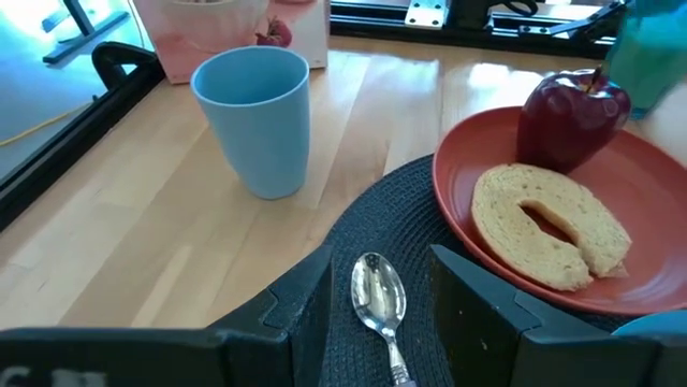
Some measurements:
the point at x=439, y=168 ↔ the metal spoon at x=381, y=306 distance: 12 centimetres
camera-nearest of the point at x=383, y=33 and the metal spoon at x=381, y=306: the metal spoon at x=381, y=306
the point at x=162, y=38 z distance from camera: 37 centimetres
the point at x=439, y=168 distance from lens: 27 centimetres
